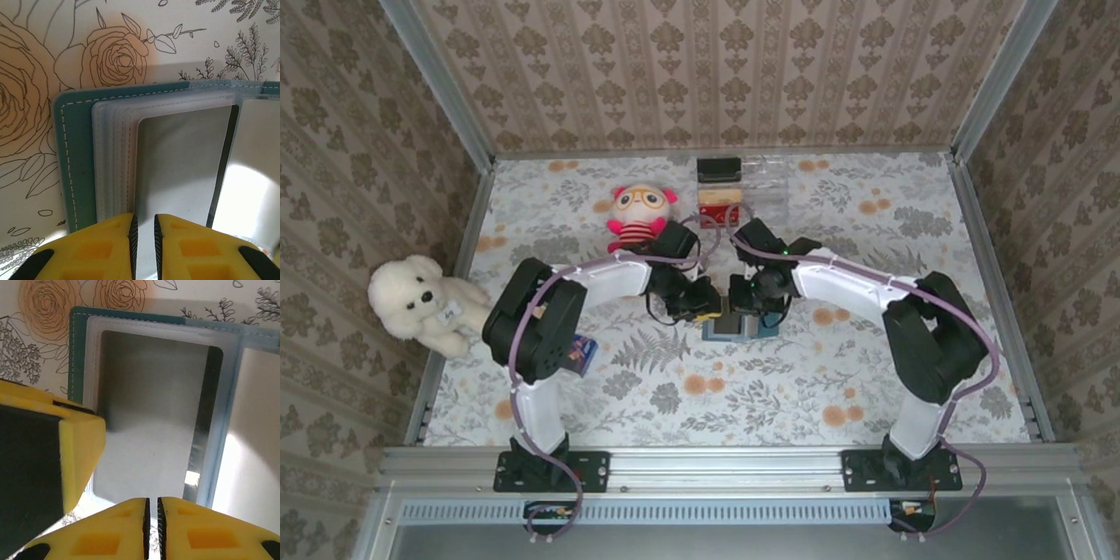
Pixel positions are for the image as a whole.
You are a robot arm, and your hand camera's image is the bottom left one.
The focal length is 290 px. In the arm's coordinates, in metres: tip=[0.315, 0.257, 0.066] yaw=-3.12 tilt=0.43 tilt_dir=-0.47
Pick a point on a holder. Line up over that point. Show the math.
Holder: at (156, 409)
Where the gripper would land: (184, 462)
Gap right in the image ~ -0.013 m
Gap up in the image ~ 0.023 m
Image right, in the arm's axes = (cos(yaw), sin(yaw)) = (cos(-3.12), sin(-3.12)) = (-1.000, -0.022)
Image up, in the arm's axes = (-sin(yaw), cos(yaw)) = (0.022, -1.000)
Move = gap right * image right + gap up * image up = -0.013 * (-1.000, -0.022) + 0.023 * (0.022, -1.000) = (0.014, -0.023) m
Target = tip + move = (0.315, 0.257) + (0.014, -0.023) = (0.329, 0.234) m
Distance to move = sqrt(0.014**2 + (-0.023)**2) = 0.027 m
Lined up before moving (within 0.02 m)? 0.027 >= 0.02, so no
